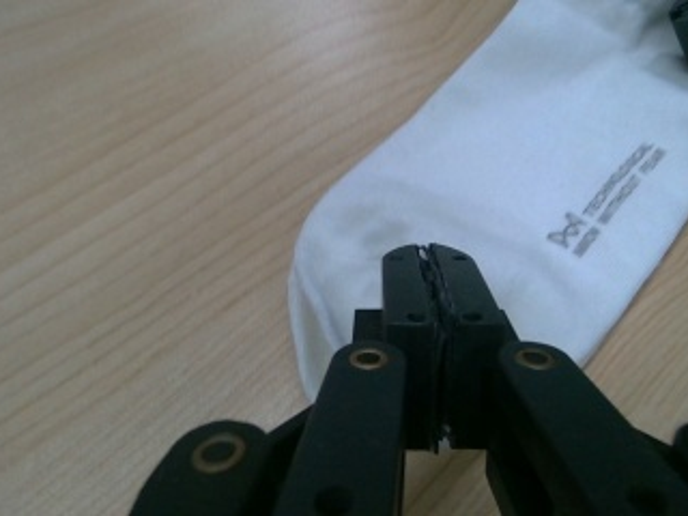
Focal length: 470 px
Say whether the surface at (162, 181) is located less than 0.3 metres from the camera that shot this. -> yes
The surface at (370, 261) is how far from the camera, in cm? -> About 11.0 centimetres from the camera.
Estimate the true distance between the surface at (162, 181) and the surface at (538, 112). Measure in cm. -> Roughly 12.3 centimetres in a straight line.
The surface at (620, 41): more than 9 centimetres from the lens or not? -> yes
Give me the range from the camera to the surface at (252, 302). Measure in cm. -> Approximately 12.9 centimetres.
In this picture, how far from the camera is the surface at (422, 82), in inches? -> Roughly 6.4 inches.
